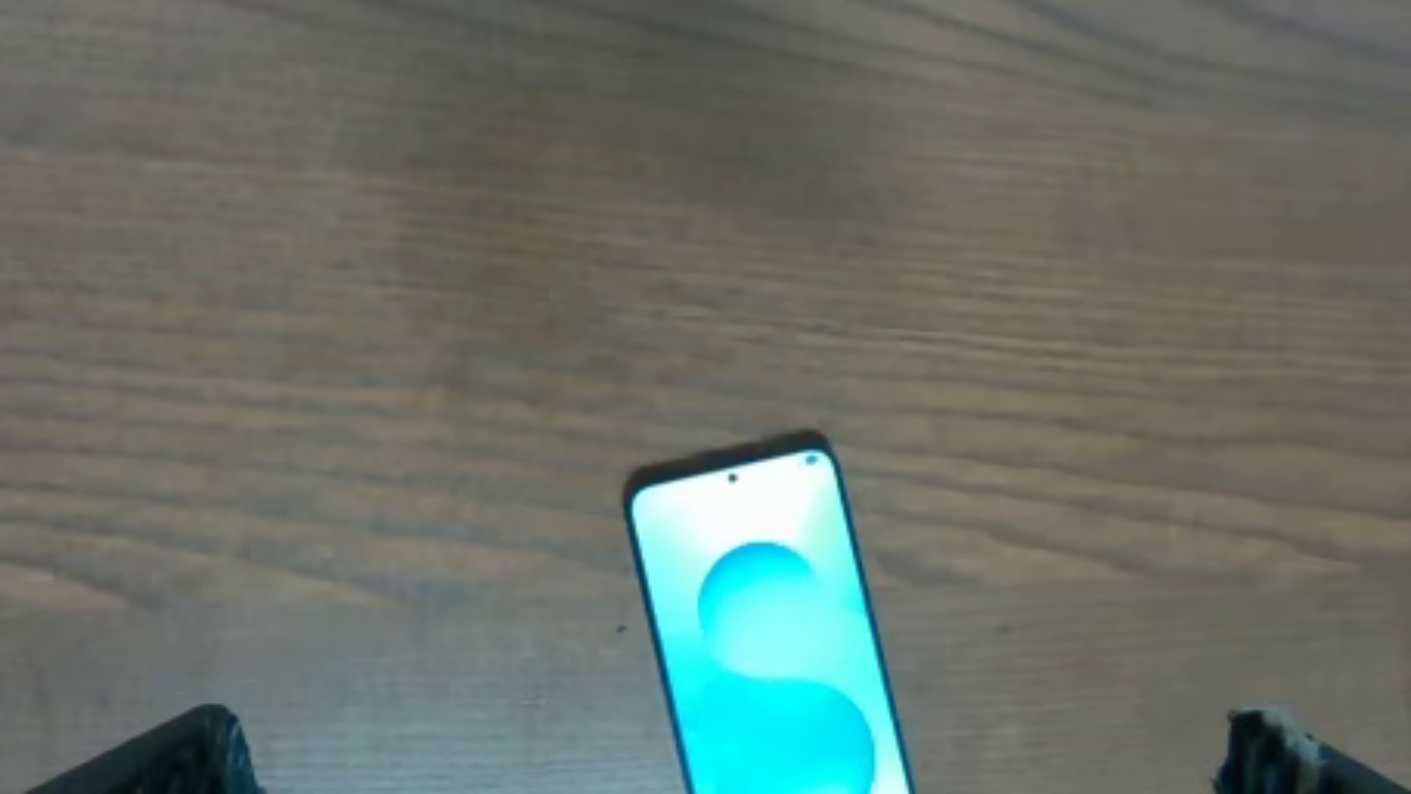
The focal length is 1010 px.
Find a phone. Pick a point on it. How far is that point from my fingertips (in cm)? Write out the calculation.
Where the fingertips would meet: at (745, 779), depth ~ 9.5 cm
Phone: at (742, 535), depth ~ 33.9 cm
Ahead = object depth - fingertip depth = 33.9 - 9.5 = 24.4 cm
Right of the fingertips ~ -0.3 cm
Down from the fingertips ~ 0.4 cm
Total distance = sqrt(ahead**2 + right**2 + down**2) = sqrt(24.4**2 + (-0.3)**2 + 0.4**2) = 24.4 cm
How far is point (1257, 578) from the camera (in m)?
0.395
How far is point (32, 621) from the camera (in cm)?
29.5
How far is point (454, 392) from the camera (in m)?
0.331
